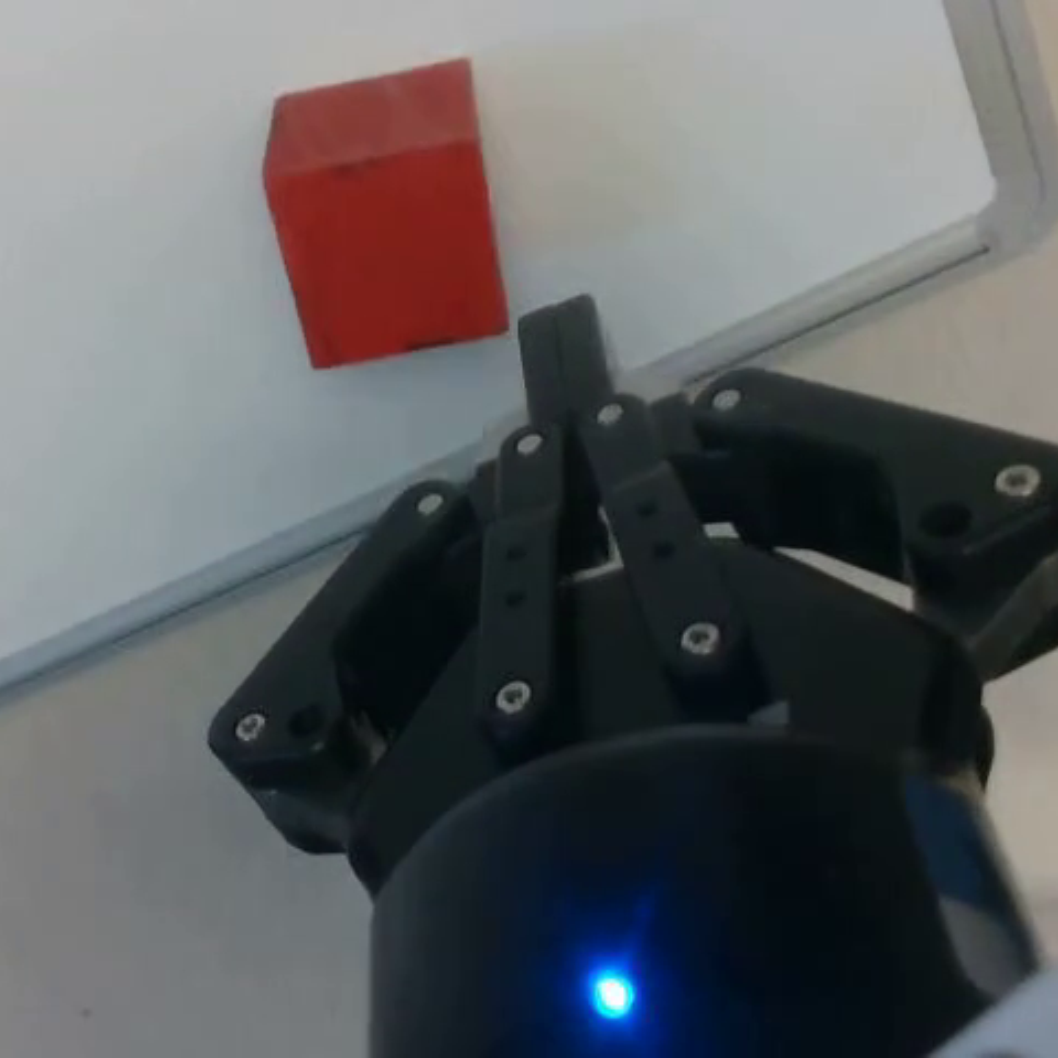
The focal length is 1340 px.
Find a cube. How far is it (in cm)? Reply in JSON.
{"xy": [384, 210], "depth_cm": 30.1}
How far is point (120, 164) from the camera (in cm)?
34.2
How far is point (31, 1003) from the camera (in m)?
0.57
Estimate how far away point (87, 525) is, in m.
0.41
